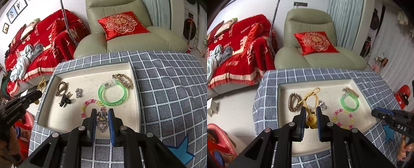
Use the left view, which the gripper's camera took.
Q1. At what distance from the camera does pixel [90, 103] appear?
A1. 0.231 metres from the camera.

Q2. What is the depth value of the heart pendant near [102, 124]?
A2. Around 0.113 metres.

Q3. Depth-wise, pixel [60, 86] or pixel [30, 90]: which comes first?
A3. Pretty sure it's pixel [60, 86].

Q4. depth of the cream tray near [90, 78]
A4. It's 0.293 metres away.

